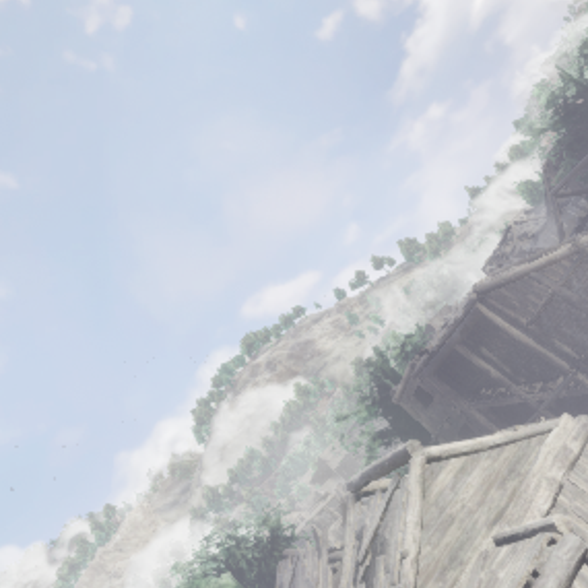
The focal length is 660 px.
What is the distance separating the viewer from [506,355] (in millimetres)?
35414

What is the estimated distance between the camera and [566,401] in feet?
113

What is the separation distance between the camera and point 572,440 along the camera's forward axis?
749 inches

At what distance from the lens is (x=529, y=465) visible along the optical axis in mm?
18555

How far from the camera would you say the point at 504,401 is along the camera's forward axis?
3360 centimetres

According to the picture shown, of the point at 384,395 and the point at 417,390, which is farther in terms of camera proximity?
the point at 384,395

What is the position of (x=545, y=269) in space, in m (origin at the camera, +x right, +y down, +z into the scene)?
(12.63, -1.47, 34.07)

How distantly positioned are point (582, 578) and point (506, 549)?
217 centimetres

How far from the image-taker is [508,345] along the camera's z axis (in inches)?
1388

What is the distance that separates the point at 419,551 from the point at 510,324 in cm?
2087

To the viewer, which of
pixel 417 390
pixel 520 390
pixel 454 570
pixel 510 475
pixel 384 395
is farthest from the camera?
pixel 384 395

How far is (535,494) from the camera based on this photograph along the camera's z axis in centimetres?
1802

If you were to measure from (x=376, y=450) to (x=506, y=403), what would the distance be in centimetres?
1116

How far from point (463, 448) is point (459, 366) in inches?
752

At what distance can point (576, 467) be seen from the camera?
18714mm

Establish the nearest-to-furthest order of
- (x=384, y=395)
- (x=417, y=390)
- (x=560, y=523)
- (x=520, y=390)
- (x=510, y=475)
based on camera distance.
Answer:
(x=560, y=523), (x=510, y=475), (x=520, y=390), (x=417, y=390), (x=384, y=395)

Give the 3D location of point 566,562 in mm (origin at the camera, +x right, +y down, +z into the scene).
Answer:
(5613, 5432, 14784)

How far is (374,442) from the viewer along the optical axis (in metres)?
42.6

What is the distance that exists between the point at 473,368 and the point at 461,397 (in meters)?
2.34

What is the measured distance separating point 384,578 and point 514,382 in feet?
68.9

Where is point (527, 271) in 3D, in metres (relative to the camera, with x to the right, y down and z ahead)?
(11.80, -1.37, 34.31)

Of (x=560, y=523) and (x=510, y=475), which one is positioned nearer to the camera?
(x=560, y=523)

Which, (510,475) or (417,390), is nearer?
(510,475)
